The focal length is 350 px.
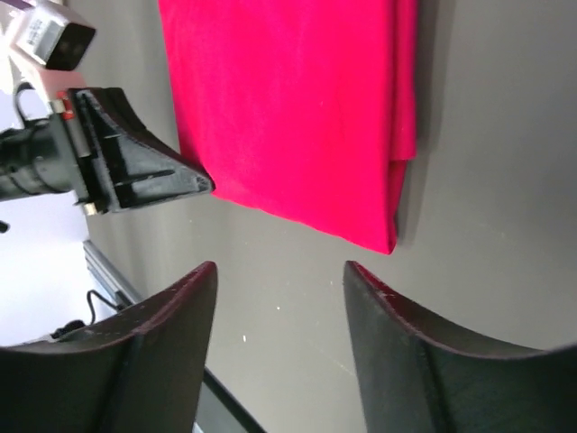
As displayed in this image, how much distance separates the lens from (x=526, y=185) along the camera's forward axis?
157 mm

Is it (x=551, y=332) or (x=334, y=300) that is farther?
(x=334, y=300)

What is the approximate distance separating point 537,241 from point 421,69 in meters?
0.098

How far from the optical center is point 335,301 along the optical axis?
268 mm

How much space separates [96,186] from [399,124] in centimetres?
24.1

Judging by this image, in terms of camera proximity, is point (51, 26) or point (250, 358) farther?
point (250, 358)

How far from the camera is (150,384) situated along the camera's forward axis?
74 millimetres

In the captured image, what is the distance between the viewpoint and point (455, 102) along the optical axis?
16.8 cm

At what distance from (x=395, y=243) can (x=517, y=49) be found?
11.2cm

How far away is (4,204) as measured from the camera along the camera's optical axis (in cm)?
70.6

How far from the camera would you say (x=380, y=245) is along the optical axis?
8.12 inches

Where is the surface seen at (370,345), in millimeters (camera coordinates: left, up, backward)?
(-24, -37, -104)

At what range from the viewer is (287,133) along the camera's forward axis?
0.221 m

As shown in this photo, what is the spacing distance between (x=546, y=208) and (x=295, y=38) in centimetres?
15.1

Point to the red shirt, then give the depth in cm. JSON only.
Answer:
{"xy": [288, 109], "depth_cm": 21.4}

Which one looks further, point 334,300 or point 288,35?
point 334,300

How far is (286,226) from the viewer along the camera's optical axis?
0.285 meters

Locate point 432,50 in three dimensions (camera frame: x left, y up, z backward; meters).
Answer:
(-0.069, 0.081, -0.169)
